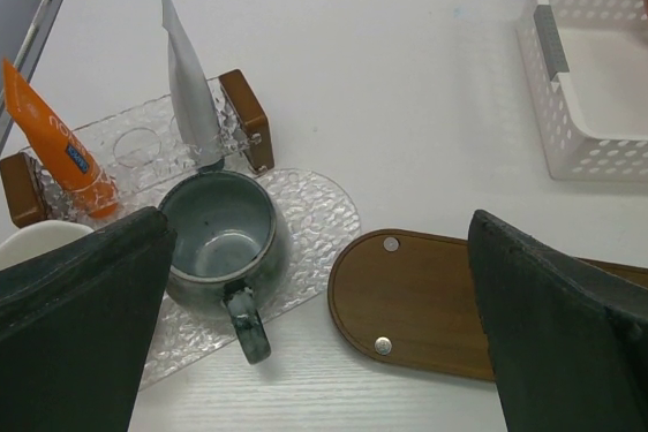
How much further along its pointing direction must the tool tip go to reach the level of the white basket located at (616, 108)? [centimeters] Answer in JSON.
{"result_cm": 27.0}
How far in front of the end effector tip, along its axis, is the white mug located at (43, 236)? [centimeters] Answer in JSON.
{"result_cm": 6.6}
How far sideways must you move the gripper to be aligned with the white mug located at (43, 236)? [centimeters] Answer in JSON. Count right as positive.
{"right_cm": -16.7}
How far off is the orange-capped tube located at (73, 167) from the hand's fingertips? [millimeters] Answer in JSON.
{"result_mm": 262}
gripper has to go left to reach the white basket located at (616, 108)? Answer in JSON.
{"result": false}
